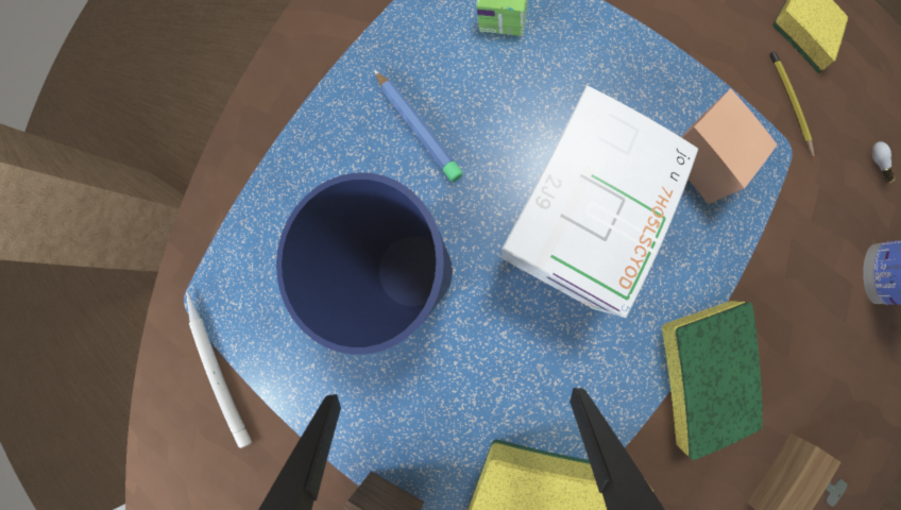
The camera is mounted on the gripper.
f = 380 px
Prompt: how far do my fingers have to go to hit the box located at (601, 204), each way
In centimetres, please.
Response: 7.1 centimetres right / 5.1 centimetres up / 7.1 centimetres forward

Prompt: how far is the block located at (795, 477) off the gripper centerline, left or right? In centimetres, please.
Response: 26.6 centimetres right

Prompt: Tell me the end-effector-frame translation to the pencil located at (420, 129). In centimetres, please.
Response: 2.1 centimetres left / 7.4 centimetres up / 17.5 centimetres forward

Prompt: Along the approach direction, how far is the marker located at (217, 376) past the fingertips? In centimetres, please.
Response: Approx. 10.7 centimetres

